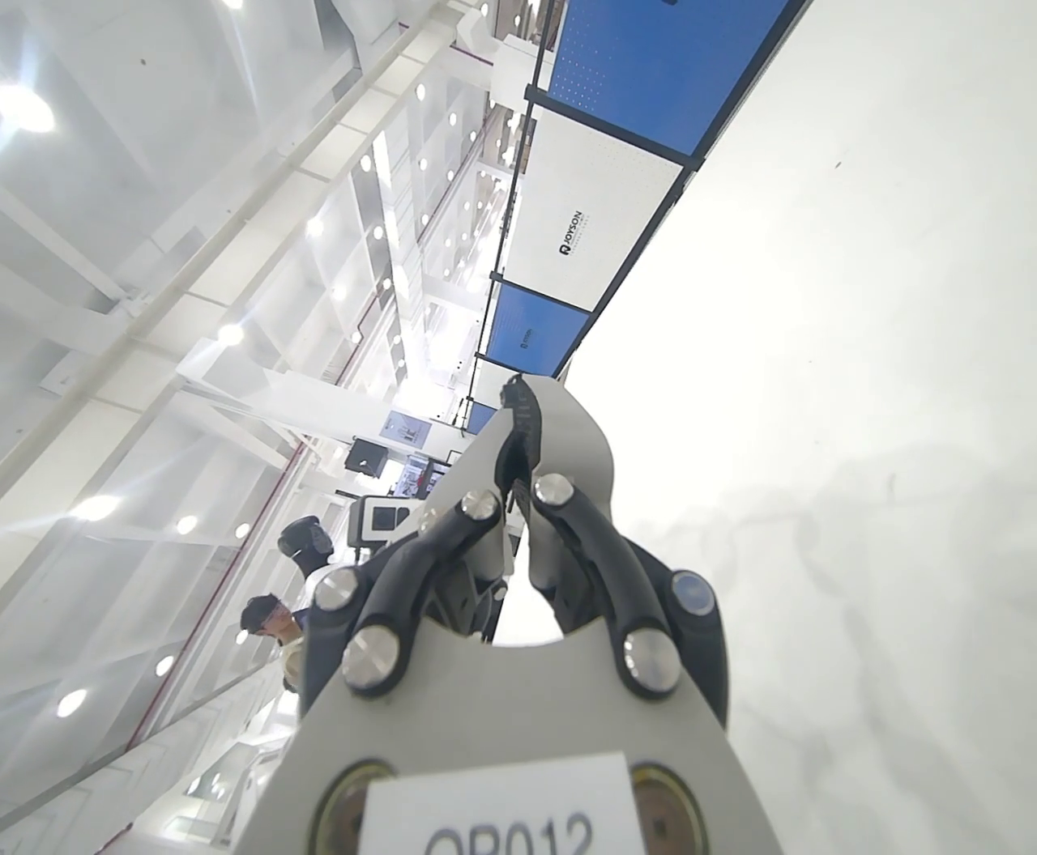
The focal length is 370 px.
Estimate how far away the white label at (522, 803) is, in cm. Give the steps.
True span ≈ 3.6 cm
Opposite edges: (366, 803), (634, 803)
Span in pixels = 634 - 366 = 268 px
Depth = focal length · true span / span in pixels = 370 · 3.6 / 268 = 5.0 cm
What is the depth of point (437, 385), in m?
6.159
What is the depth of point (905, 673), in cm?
9.9
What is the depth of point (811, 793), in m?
0.110
